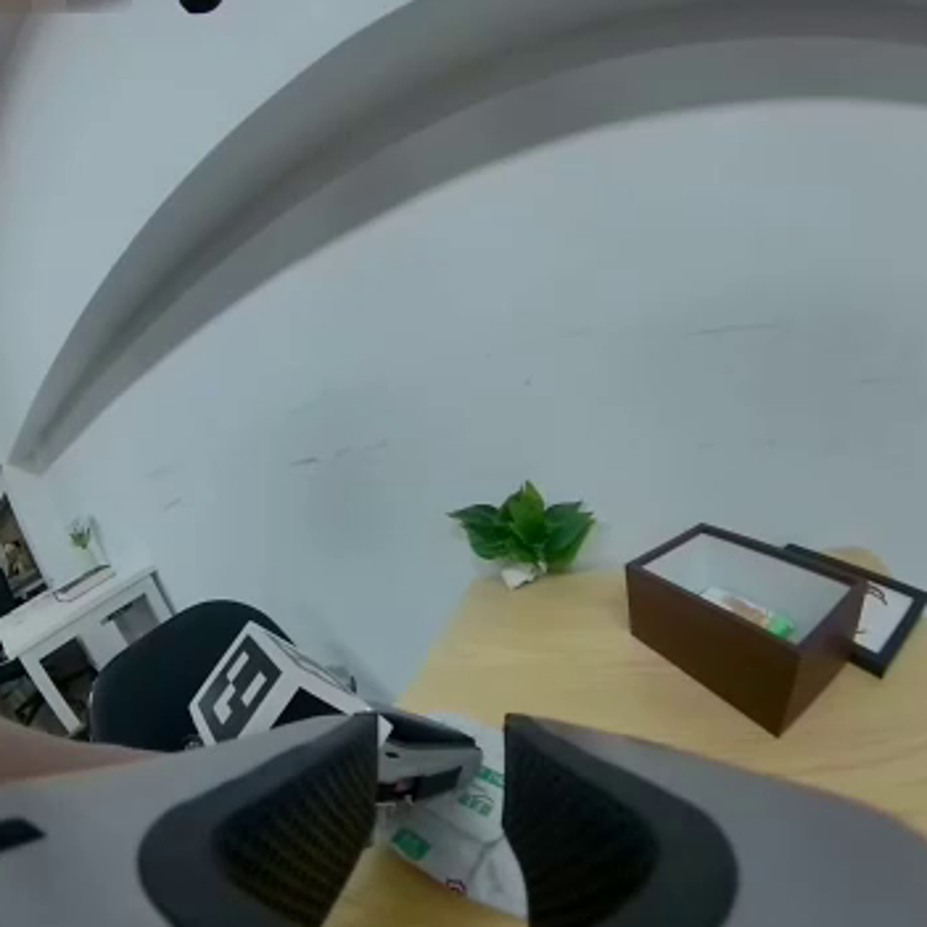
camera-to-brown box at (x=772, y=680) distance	249mm
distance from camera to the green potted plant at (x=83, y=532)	1520mm
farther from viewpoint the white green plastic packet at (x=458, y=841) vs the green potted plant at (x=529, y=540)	The green potted plant
